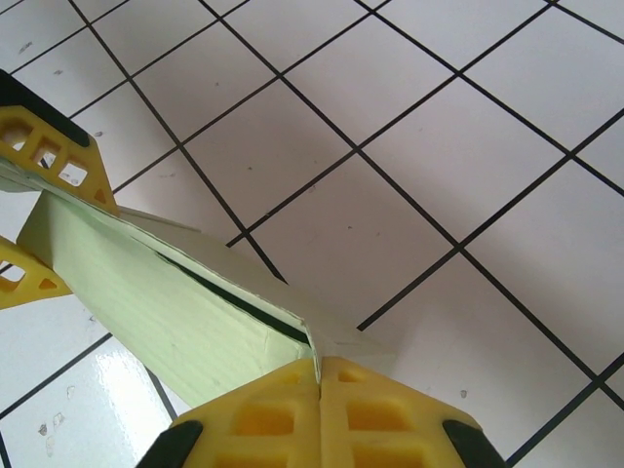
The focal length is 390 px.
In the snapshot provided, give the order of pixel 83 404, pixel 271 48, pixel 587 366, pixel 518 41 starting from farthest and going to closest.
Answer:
pixel 271 48
pixel 518 41
pixel 83 404
pixel 587 366

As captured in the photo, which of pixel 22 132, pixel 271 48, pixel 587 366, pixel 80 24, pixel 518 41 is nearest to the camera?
pixel 22 132

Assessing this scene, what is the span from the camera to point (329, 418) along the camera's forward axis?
6.4 cm

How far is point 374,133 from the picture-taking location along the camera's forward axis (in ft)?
0.928

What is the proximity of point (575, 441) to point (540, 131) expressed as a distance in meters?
0.191

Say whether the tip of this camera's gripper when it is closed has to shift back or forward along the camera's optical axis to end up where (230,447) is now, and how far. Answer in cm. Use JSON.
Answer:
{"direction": "back", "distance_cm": 3.5}

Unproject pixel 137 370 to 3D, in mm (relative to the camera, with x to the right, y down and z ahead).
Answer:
(-110, 84, 242)

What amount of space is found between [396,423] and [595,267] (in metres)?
0.215

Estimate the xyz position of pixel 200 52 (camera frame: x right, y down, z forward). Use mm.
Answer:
(-100, -167, 345)

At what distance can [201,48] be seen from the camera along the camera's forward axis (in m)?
0.346

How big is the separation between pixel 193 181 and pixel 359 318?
0.527 ft

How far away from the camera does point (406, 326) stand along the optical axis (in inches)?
8.99

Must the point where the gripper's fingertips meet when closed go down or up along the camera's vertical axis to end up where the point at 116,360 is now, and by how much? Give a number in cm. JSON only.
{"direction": "down", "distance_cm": 4.4}

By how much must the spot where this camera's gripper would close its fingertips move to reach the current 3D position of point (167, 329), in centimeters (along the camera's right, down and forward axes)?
(-4.9, -0.5, 3.3)

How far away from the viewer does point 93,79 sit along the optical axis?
1.159 feet

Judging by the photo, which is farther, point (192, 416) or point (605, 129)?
point (605, 129)

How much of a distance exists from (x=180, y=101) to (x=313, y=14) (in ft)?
0.463

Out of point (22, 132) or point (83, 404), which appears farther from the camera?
point (83, 404)

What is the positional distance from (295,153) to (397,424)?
9.38 inches

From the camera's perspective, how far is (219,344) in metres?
0.114

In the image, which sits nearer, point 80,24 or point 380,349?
point 380,349

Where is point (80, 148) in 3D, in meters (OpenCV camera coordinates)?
(-0.094, -0.036, 0.156)

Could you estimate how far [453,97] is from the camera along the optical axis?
0.284 metres

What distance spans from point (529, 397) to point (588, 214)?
0.118m

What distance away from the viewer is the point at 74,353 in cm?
25.2

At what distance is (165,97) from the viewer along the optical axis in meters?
0.330

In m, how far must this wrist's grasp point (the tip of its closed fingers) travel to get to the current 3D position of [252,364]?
0.025
